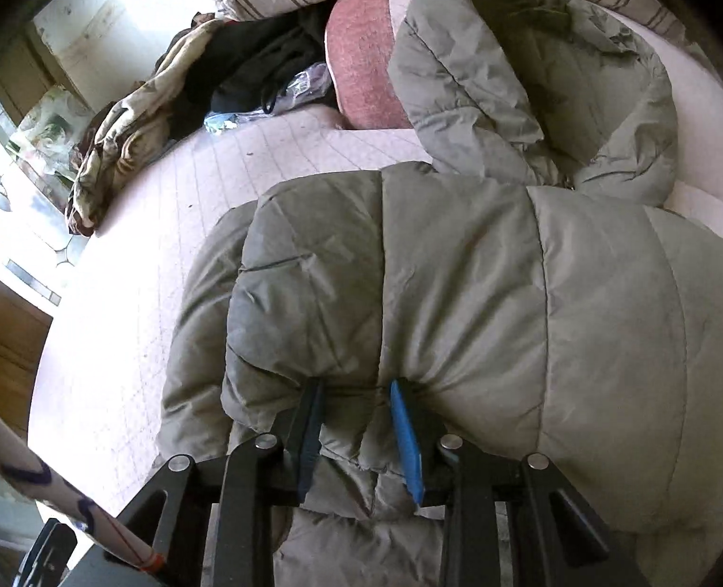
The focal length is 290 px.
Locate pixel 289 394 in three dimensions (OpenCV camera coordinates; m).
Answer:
(-0.029, 0.040, 0.108)

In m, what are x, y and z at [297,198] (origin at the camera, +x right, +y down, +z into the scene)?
(-0.030, -0.046, 0.131)

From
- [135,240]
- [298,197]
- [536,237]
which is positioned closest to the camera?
[536,237]

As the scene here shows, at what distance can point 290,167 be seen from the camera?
11.98 inches

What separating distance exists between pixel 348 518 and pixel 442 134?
0.23 meters

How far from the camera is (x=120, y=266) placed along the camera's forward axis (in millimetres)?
300

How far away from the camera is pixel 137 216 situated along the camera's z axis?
347mm

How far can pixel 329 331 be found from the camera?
0.359 feet

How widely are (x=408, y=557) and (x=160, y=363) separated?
0.765 feet

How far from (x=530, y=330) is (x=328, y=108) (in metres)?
0.42

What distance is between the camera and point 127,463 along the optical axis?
0.16 m

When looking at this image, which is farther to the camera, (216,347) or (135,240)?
(135,240)

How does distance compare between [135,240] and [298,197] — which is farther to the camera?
[135,240]

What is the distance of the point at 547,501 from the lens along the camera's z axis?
0.05 metres

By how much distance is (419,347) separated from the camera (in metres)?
0.10

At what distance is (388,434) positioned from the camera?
99mm

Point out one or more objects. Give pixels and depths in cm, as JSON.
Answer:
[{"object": "large olive-grey padded jacket", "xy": [478, 277], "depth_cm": 10.5}]

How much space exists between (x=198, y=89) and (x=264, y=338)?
1.884ft
